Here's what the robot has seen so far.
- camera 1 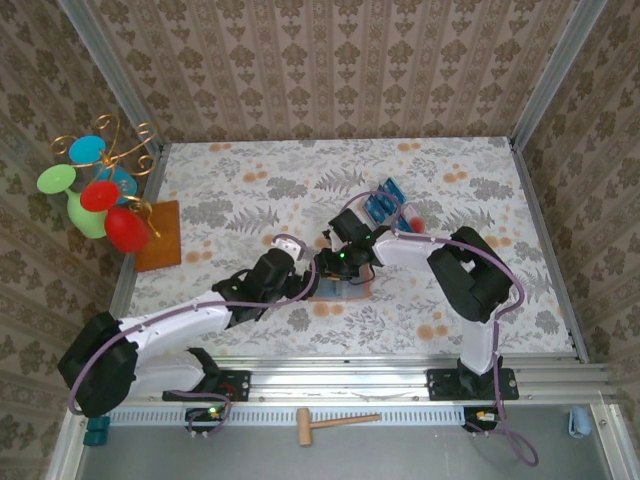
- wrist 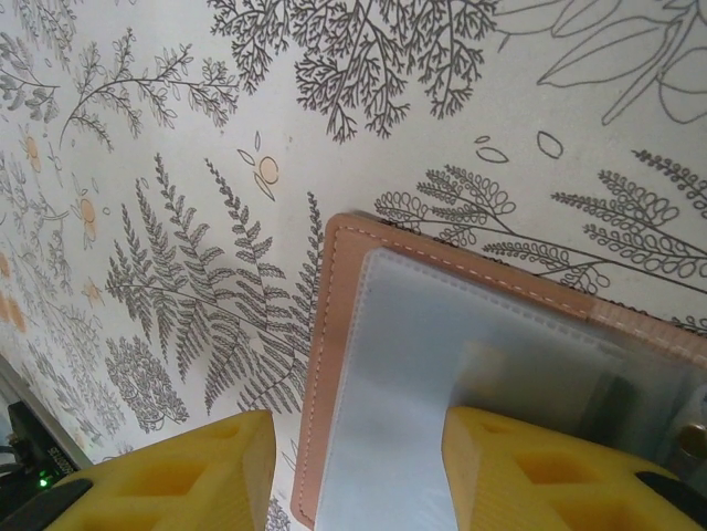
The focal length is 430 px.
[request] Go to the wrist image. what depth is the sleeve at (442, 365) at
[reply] 94 mm.
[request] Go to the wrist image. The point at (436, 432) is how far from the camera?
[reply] 100 mm.
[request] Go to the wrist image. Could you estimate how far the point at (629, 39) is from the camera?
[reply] 64 mm.
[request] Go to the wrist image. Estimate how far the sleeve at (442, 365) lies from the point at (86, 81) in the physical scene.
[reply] 171 mm.
